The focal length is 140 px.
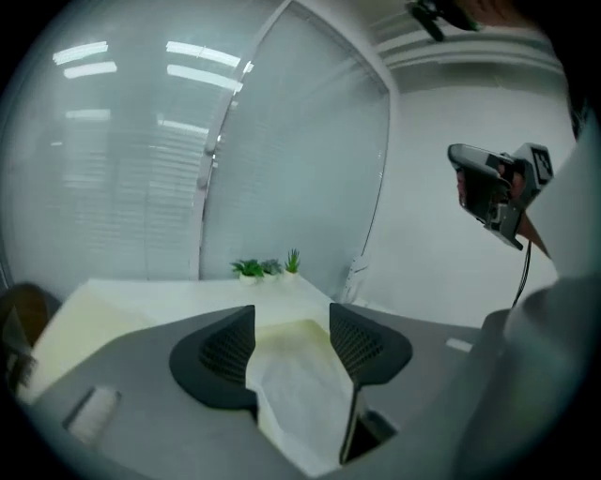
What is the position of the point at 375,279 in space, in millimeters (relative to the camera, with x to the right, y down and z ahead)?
(612, 327, 1067)

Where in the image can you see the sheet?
(300, 384)

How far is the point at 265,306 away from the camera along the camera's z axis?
39.7 cm

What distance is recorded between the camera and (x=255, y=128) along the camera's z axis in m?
0.41

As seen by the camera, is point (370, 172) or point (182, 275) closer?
point (182, 275)

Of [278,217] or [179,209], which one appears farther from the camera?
[278,217]

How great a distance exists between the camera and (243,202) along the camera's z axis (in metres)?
0.47

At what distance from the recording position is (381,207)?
1.03m

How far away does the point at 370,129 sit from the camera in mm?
762

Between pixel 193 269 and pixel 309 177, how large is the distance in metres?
0.59

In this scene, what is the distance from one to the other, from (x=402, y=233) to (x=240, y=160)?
3.634 feet

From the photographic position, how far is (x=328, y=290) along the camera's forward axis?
958 millimetres

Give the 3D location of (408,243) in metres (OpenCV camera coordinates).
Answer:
(0.790, 0.022, 0.890)

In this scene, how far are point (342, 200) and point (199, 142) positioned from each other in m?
0.70

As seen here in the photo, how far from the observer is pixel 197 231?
39.9 cm

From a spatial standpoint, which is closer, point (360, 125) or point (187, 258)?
point (187, 258)

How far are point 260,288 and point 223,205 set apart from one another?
0.32 meters

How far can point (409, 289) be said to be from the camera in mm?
863
